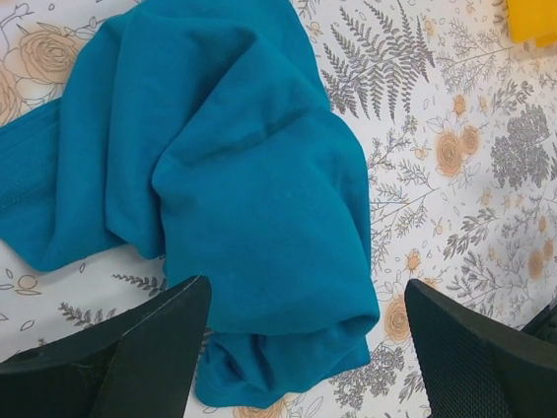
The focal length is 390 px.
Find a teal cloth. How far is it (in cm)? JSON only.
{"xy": [191, 145], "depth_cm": 19.3}
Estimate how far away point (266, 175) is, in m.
0.188
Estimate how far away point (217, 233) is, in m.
0.184
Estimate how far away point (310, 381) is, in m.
0.229
